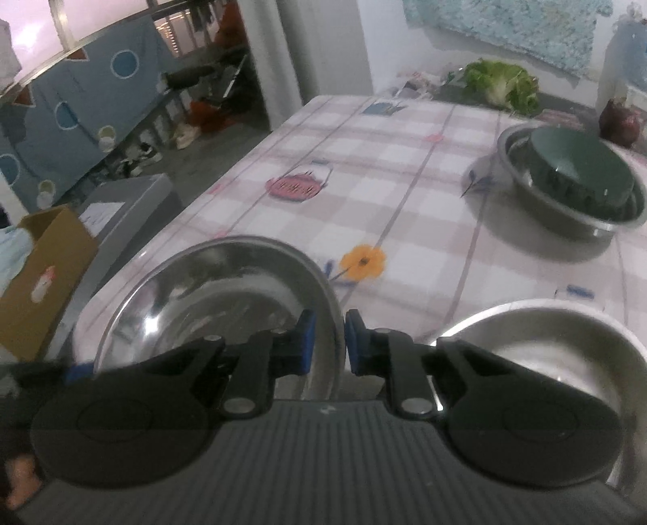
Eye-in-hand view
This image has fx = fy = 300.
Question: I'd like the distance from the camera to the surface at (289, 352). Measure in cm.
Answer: 8.9 centimeters, roughly.

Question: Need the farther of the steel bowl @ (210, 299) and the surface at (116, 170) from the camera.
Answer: I think the surface at (116, 170).

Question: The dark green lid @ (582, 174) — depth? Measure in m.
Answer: The dark green lid @ (582, 174) sits about 0.233 meters away.

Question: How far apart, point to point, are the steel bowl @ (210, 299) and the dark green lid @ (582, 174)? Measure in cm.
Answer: I'd say 37.1 centimeters.

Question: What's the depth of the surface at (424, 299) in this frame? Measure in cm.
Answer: It's roughly 20.5 centimeters from the lens.

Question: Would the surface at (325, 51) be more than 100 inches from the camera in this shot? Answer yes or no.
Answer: no

